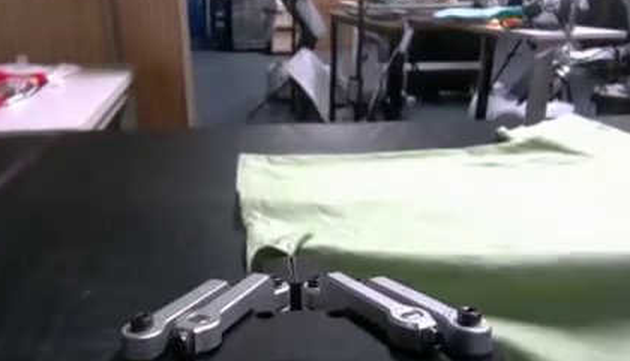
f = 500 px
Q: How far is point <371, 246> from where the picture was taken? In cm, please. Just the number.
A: 35.1
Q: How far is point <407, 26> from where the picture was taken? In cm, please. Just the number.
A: 220.2
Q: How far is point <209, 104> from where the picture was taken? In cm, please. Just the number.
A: 383.7
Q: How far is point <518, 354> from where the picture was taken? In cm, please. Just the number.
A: 26.5
